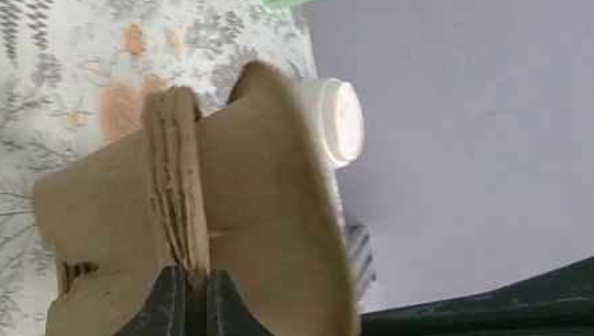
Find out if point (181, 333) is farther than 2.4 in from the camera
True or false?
true

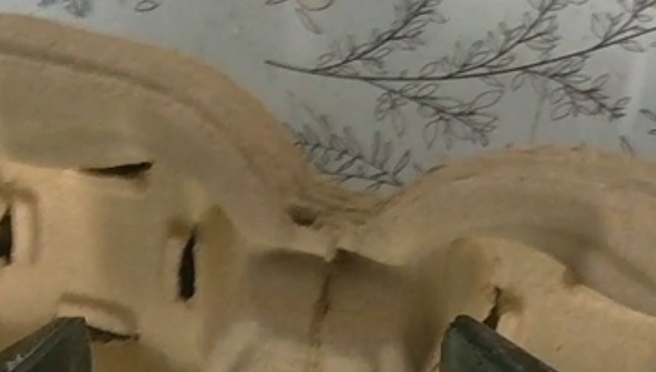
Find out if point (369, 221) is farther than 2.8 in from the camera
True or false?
true

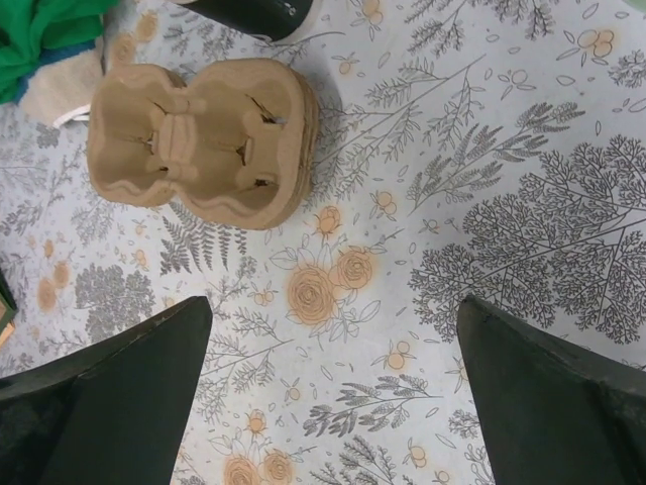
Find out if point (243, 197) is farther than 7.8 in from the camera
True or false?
true

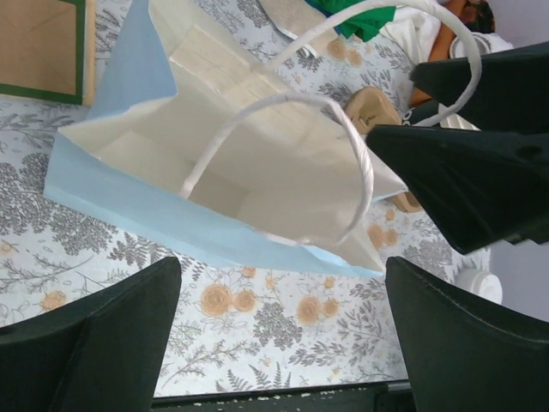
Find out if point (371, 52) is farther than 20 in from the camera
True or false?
true

